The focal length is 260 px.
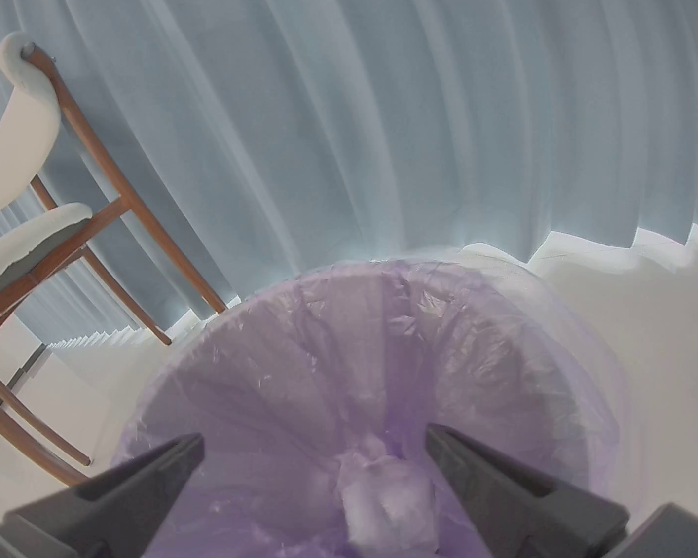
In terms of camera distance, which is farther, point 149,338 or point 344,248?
point 149,338

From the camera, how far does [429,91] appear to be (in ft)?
1.12

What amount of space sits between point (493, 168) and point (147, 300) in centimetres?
89.9

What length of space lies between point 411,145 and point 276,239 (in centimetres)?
30.9

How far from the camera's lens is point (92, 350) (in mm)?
858

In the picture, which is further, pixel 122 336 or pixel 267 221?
pixel 122 336

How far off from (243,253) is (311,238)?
0.540 ft

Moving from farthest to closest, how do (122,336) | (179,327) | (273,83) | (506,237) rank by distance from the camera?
(122,336), (179,327), (506,237), (273,83)

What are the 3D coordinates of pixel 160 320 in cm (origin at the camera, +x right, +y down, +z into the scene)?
(-58.3, 11.5, 65.1)

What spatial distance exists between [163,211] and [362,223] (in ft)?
1.34

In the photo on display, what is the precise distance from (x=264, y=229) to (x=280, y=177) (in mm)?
149

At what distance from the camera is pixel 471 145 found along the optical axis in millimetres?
395

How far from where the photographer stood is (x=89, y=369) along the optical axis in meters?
0.72

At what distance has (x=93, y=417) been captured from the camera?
46.6 centimetres

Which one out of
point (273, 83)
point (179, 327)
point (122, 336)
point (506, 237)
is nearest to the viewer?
point (273, 83)

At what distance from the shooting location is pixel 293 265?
51.5 centimetres

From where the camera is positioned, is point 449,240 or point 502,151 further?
point 449,240

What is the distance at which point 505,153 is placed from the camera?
35.7 centimetres

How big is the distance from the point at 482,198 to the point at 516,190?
0.07 metres

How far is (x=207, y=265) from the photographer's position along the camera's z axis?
0.52 metres

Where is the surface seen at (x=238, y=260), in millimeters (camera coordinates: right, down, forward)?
(-239, -45, 524)

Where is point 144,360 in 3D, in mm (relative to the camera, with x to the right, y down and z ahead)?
(-651, 246, 627)

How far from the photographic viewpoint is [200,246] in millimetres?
494
